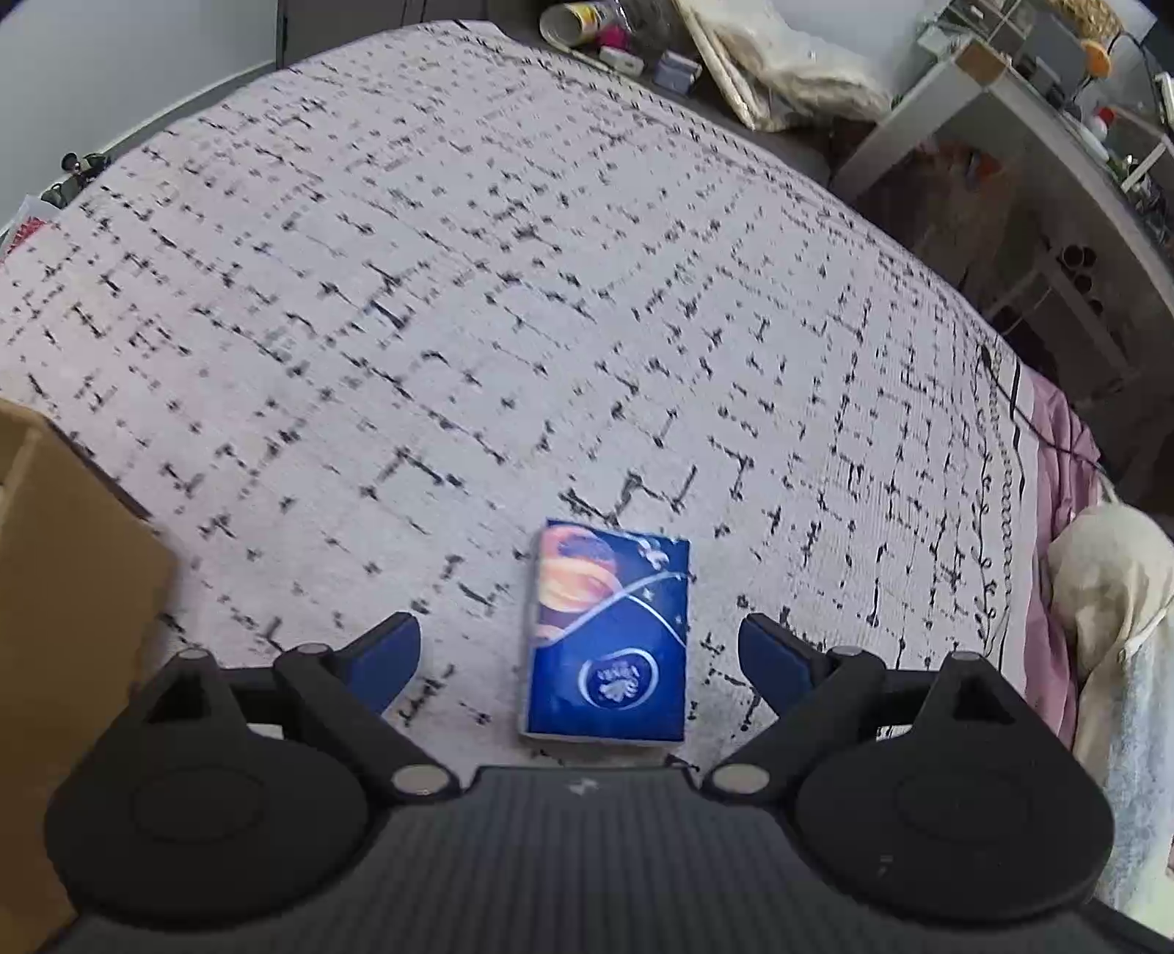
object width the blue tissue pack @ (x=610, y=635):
5.2 cm
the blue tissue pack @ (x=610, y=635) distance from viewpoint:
16.3 cm
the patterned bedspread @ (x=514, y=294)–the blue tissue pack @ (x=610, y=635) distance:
16.4 cm
